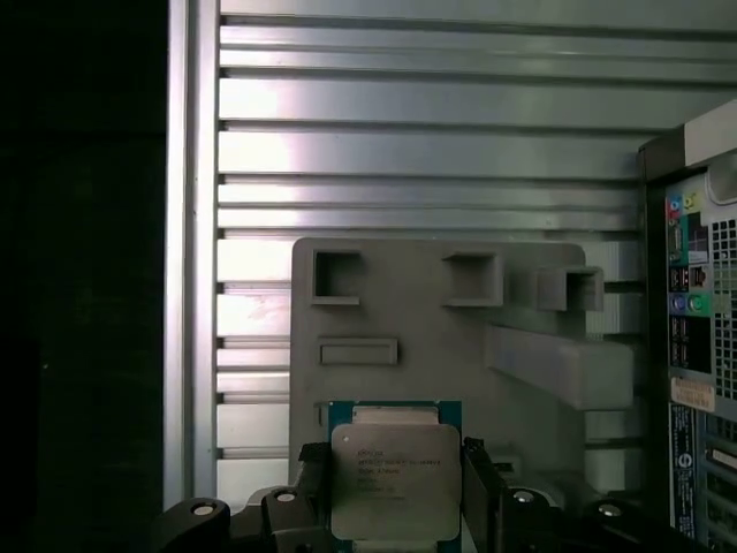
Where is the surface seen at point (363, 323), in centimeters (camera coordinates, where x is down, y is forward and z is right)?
(3.0, 33.0, -0.2)

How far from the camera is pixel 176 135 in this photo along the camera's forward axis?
0.333 meters

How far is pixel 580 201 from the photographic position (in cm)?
34.9

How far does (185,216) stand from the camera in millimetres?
332

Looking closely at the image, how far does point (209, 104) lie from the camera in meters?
0.335

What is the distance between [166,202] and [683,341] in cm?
38.1

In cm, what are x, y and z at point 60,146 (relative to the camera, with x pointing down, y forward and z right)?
(-33.9, 114.1, -77.2)

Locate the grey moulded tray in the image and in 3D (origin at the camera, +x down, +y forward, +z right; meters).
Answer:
(438, 300), at (0.014, 0.334, 0.052)

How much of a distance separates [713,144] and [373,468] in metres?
0.281

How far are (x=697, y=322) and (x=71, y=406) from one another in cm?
129.0

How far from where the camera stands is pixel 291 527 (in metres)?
0.097

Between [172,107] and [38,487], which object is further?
[38,487]

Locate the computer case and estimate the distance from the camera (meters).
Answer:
(691, 324), 0.310 meters

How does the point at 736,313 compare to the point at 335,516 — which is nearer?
the point at 335,516

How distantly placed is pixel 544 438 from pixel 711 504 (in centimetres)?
12.0

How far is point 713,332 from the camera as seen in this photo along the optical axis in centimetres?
29.2

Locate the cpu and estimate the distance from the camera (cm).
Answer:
(394,490), 14.8 cm

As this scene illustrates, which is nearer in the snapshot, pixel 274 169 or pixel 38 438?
pixel 274 169

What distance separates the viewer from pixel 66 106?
3.749ft

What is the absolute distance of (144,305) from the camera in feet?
3.746
